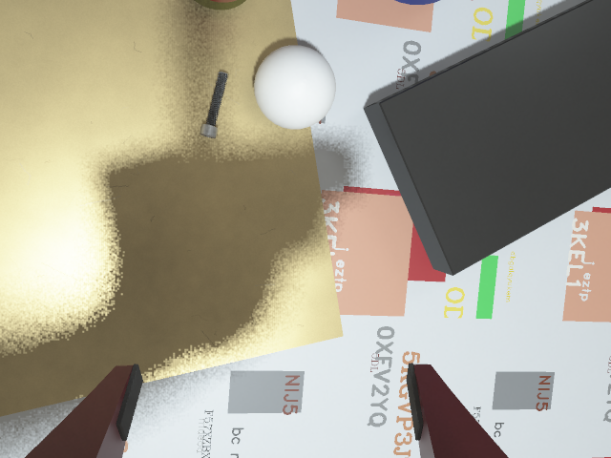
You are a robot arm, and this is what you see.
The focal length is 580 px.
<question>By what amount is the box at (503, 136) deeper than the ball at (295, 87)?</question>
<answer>~4.8 cm</answer>
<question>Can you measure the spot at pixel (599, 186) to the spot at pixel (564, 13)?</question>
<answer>~10.7 cm</answer>
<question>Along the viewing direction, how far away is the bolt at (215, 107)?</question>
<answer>~32.3 cm</answer>
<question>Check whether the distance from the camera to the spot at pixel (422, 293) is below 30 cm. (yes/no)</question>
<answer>No</answer>
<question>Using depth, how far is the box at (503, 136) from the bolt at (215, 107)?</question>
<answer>~16.9 cm</answer>
